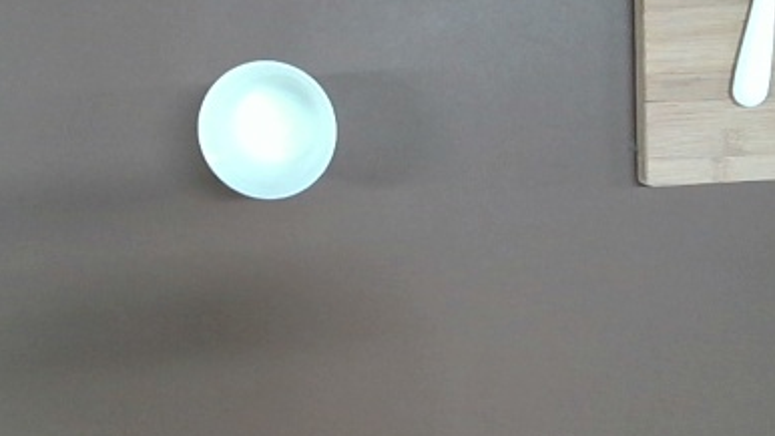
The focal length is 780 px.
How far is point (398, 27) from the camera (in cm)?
50.1
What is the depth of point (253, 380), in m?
0.527
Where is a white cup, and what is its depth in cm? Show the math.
Location: (266, 121)
Endpoints: (197, 129), (336, 129)
Apparent size = 336 − 197 = 139 px
Physical size ≈ 7.7 cm
Depth = focal length × physical size / apparent size = 780 × 7.7 / 139 = 43.2 cm
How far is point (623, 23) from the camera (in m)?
0.503
